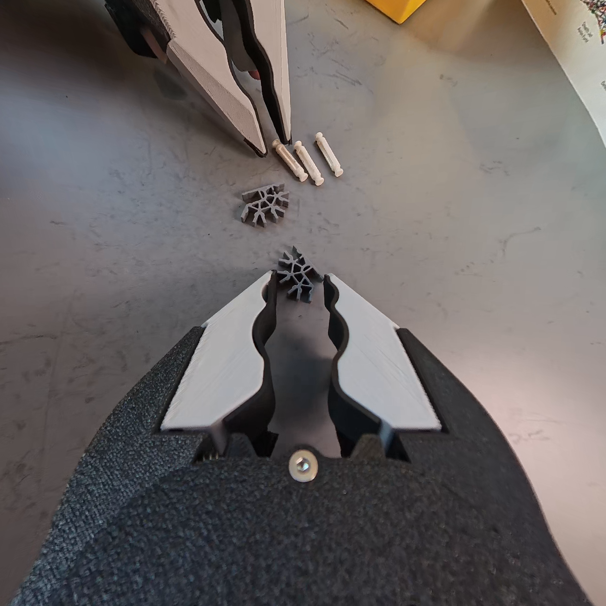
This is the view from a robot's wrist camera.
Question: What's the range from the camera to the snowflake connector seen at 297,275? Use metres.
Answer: 0.153 metres

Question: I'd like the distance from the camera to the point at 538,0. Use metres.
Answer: 0.236 metres

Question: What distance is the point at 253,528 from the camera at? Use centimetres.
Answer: 4.3 centimetres

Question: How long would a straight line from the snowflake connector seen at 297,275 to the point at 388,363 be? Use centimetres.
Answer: 8.6 centimetres

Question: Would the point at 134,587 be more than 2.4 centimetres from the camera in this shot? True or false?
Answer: True

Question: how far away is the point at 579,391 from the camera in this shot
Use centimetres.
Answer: 16.5 centimetres

